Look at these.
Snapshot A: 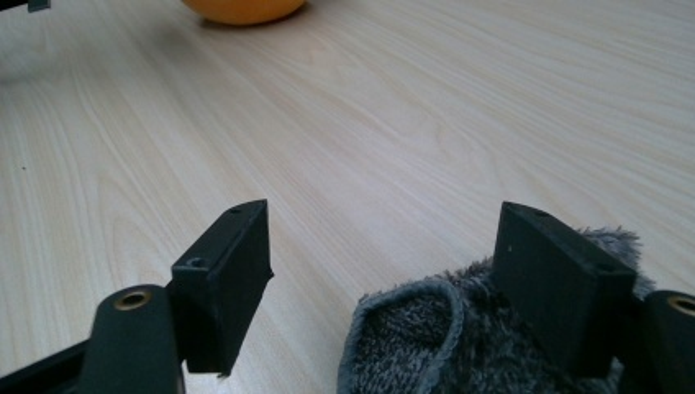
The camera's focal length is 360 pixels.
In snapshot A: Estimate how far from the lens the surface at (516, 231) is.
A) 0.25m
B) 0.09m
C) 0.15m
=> B) 0.09m
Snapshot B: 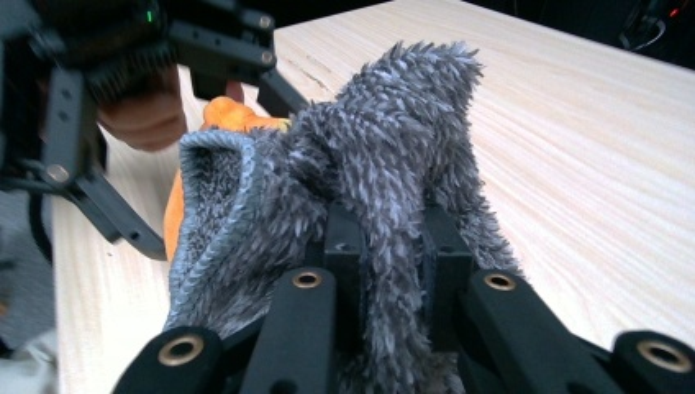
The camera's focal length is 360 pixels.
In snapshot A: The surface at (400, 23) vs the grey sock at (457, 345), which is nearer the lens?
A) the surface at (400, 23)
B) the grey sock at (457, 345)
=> B) the grey sock at (457, 345)
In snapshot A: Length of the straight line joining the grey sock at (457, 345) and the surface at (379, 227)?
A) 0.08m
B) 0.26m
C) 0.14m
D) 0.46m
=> A) 0.08m
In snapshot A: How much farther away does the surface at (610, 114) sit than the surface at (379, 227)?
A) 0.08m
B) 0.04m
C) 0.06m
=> B) 0.04m
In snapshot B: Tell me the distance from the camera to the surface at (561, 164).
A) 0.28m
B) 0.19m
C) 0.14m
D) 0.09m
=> A) 0.28m
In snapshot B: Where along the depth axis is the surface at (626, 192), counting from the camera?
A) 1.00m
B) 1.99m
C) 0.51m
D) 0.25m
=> D) 0.25m
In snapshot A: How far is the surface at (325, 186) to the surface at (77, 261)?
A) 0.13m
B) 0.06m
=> A) 0.13m
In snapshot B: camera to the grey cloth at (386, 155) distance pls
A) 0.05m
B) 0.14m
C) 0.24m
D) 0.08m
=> D) 0.08m
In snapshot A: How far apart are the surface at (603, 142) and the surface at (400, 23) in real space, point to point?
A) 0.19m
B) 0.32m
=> A) 0.19m
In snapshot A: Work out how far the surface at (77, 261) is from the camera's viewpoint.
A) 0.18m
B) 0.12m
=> A) 0.18m
